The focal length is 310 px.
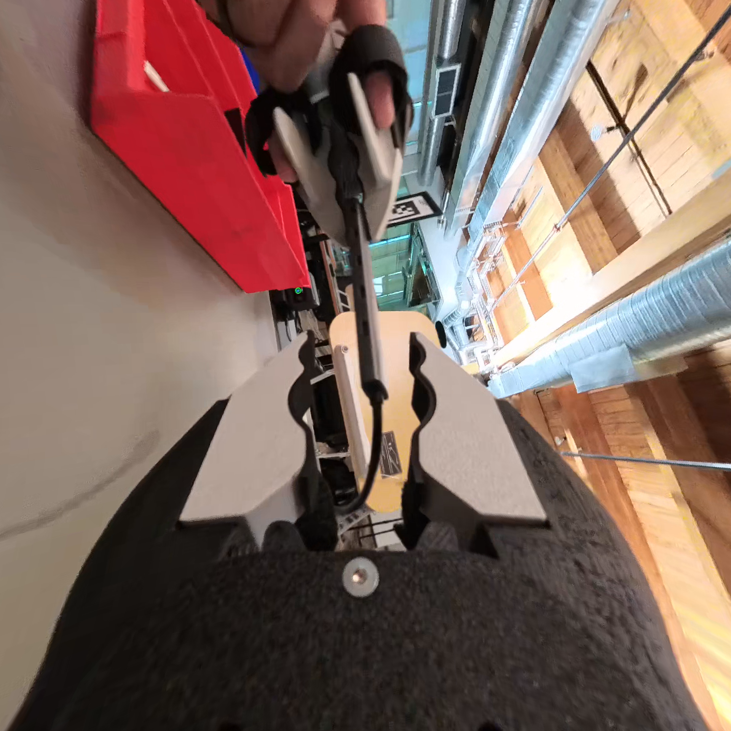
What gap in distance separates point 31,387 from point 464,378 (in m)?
0.21

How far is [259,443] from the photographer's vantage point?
7.8cm

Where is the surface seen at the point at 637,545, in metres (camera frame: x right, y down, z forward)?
(3.131, 2.069, 3.534)

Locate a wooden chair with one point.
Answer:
[394,396]

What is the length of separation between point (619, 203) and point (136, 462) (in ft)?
13.16

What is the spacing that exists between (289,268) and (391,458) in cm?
33.7

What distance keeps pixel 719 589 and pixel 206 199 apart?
4.12 m

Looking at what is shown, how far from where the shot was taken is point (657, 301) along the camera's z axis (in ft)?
6.06

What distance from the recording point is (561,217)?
3.26m

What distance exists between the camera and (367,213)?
18.1cm

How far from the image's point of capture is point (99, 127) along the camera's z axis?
0.24 meters

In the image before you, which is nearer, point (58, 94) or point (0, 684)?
point (0, 684)

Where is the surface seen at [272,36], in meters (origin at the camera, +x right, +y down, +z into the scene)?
(-0.043, -0.151, 0.140)

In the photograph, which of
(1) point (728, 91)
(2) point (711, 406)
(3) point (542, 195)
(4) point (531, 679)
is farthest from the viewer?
(3) point (542, 195)

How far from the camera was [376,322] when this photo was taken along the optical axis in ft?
0.44

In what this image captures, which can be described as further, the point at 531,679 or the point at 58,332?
the point at 58,332

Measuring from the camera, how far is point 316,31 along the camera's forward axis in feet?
0.45

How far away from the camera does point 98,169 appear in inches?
9.33

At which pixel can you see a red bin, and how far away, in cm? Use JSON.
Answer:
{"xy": [185, 158], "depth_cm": 26.6}
